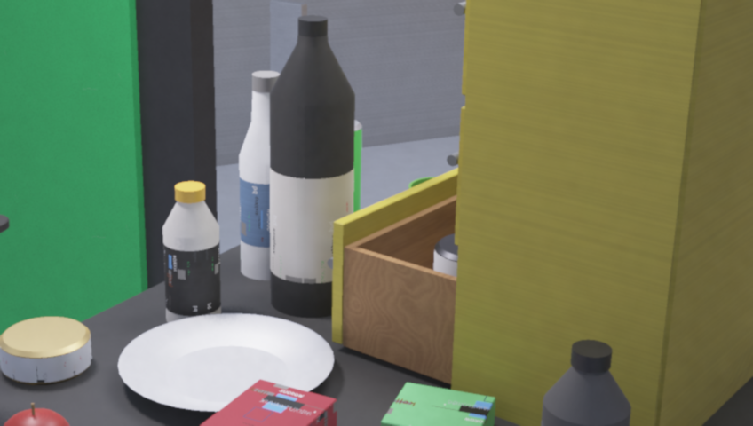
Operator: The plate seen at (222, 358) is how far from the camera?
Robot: 4.1 ft.
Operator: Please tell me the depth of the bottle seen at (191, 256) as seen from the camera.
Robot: 4.2 ft.
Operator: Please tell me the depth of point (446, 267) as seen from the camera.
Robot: 4.0 ft.
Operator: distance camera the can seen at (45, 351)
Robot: 3.9 ft.
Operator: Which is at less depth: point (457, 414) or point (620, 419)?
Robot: Point (620, 419).
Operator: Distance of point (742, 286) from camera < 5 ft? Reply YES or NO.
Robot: YES.
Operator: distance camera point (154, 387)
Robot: 3.9 ft.
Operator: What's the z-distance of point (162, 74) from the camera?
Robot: 7.9 ft.
